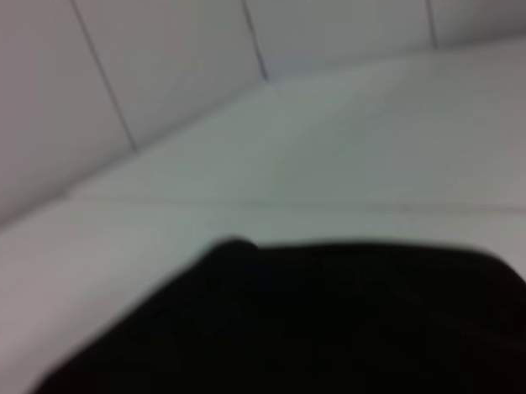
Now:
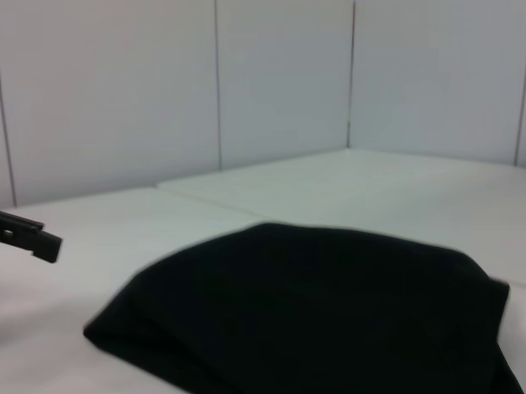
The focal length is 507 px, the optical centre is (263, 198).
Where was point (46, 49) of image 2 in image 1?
out of view
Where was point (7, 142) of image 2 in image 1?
out of view
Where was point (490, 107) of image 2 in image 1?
out of view
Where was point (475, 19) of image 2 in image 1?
out of view
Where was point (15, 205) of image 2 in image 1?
out of view
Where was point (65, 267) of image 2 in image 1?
out of view
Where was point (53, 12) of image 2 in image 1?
out of view
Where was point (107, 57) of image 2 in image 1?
out of view
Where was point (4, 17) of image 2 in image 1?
out of view
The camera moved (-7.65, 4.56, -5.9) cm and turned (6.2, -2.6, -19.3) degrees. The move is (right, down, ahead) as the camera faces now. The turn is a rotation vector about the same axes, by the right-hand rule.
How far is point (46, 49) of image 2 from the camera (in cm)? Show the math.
In image 1: out of view, so can't triangulate
Depth by eye ~ 82.4 cm
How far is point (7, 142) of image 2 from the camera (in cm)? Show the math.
In image 1: out of view, so can't triangulate
Depth by eye ~ 82.0 cm
